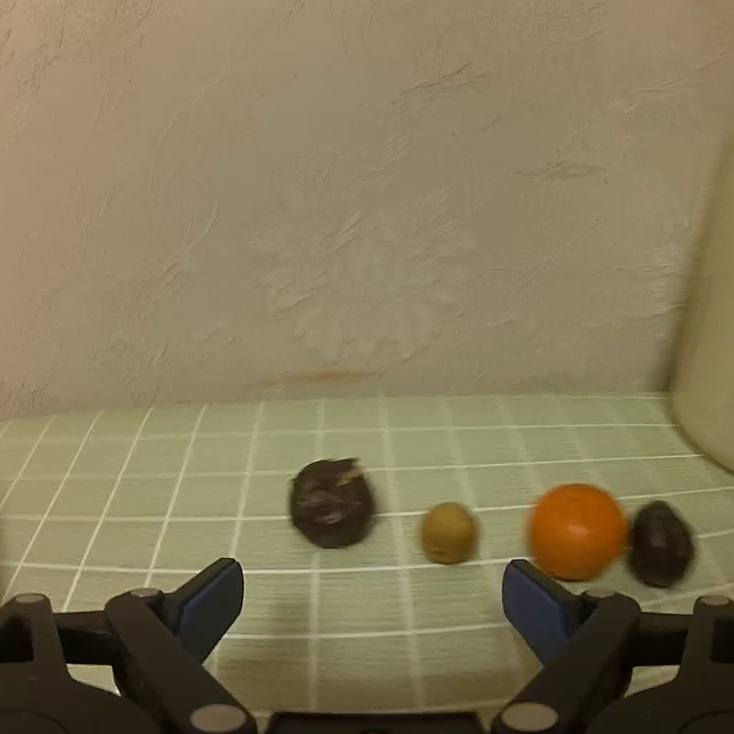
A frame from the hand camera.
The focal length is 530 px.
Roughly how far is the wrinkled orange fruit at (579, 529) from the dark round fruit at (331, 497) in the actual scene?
Roughly 105 millimeters
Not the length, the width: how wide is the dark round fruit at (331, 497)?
Roughly 38 millimeters
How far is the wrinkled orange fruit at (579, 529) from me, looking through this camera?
Roughly 198 millimeters
